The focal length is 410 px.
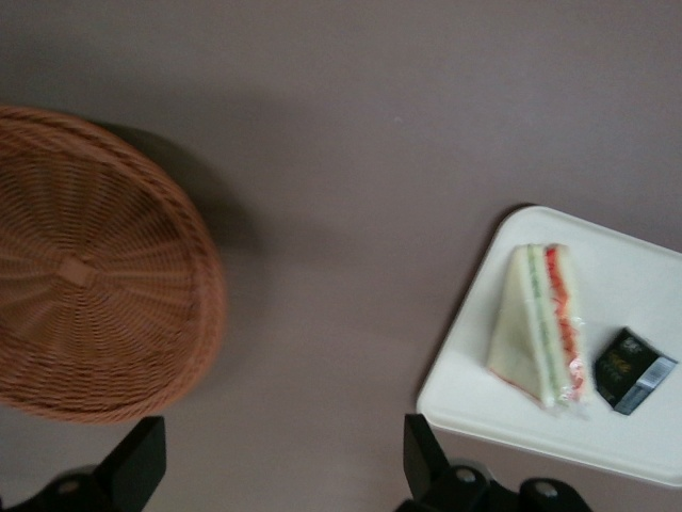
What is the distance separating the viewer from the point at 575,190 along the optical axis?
385mm

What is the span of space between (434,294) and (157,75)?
0.32 meters

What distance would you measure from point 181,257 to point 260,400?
18.7 centimetres

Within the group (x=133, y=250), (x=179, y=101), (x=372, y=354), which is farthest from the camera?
(x=372, y=354)

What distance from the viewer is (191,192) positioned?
1.245 feet

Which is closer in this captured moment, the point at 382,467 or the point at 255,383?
the point at 255,383

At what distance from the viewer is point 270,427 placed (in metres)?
0.48

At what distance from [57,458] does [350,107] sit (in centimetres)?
52.1

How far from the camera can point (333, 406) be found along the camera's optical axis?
46.8cm

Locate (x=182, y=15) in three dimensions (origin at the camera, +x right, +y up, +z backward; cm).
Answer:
(-13.0, 19.8, -33.1)

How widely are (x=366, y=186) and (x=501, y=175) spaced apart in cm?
12.5

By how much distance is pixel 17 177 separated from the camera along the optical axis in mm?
359

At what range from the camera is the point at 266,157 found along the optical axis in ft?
1.21

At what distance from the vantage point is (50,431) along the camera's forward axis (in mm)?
473

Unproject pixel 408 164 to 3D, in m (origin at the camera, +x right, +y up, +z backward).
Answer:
(0.059, 0.087, -0.375)

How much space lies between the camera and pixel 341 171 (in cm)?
37.6

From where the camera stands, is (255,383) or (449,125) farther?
(255,383)

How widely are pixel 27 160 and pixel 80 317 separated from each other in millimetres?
152

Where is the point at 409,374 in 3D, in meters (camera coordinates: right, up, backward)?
(0.072, -0.125, -0.454)

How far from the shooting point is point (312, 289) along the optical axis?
1.365 ft

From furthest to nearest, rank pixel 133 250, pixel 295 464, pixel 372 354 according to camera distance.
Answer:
pixel 295 464, pixel 372 354, pixel 133 250

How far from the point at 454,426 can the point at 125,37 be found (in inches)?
19.75

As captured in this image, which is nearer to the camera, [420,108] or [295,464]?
[420,108]
